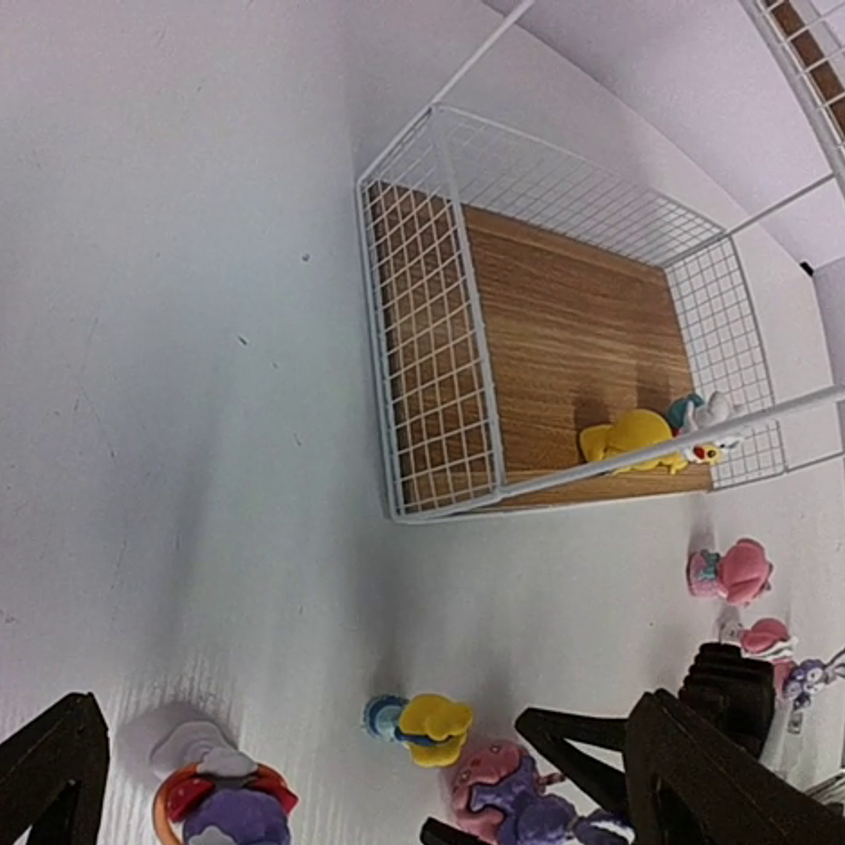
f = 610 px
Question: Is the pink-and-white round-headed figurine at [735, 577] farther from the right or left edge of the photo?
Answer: Left

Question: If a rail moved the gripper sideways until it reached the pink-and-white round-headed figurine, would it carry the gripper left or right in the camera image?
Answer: Right

